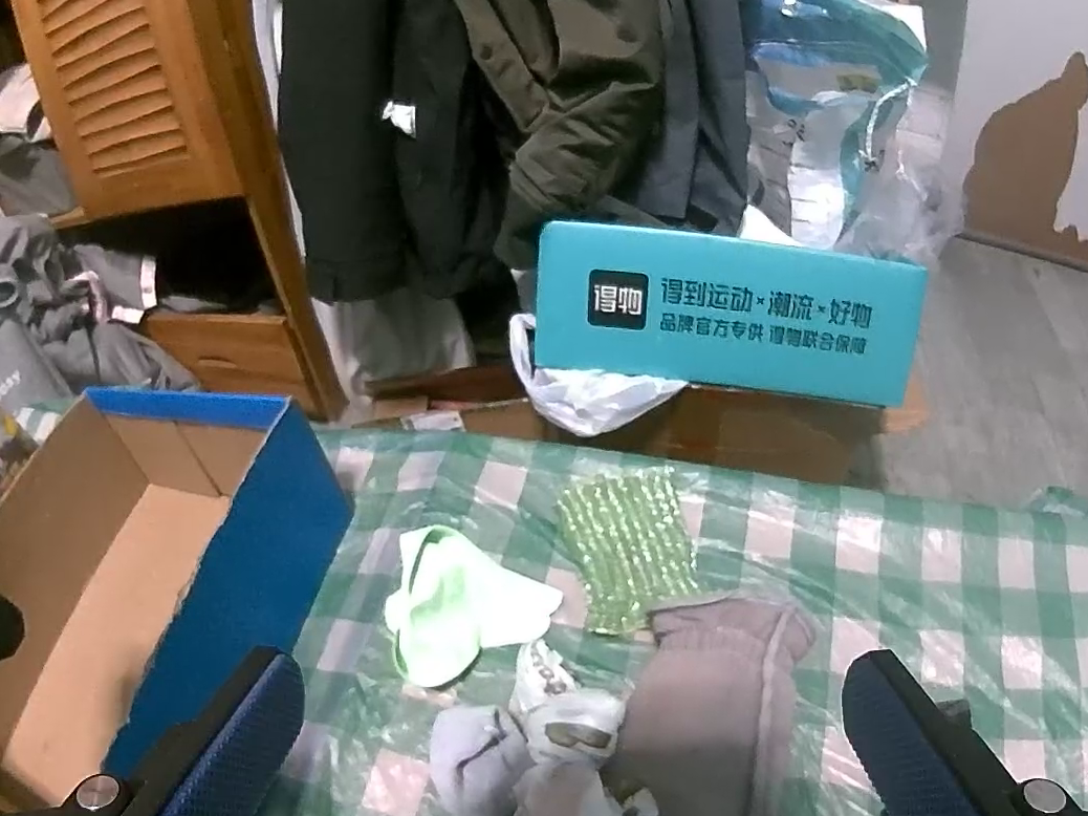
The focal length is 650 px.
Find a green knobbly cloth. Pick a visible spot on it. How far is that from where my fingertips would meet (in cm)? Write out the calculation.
Where the fingertips would meet: pixel (580, 653), depth ≈ 12.9 cm
Green knobbly cloth: pixel (629, 563), depth ≈ 38.6 cm
Ahead = object depth - fingertip depth = 38.6 - 12.9 = 25.7 cm
Right of the fingertips ≈ 3.1 cm
Down from the fingertips ≈ 1.7 cm
Straight-line distance = √(ahead² + right² + down²) = √(25.7² + 3.1² + 1.7²) = 25.9 cm
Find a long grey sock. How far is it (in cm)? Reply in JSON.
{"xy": [708, 784], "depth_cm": 27.8}
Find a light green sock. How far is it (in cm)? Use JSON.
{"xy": [445, 605], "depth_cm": 34.7}
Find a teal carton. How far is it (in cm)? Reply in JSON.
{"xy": [729, 317], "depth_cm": 53.6}
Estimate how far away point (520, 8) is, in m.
0.517
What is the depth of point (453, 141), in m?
0.548
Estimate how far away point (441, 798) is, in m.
0.292
